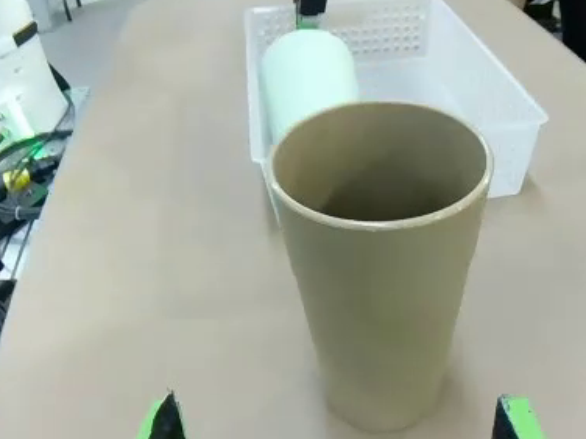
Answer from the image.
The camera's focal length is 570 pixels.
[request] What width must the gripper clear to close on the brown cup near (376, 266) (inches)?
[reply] Best guess: 2.9 in.
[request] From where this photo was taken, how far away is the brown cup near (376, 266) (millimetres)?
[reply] I'd say 197 mm.
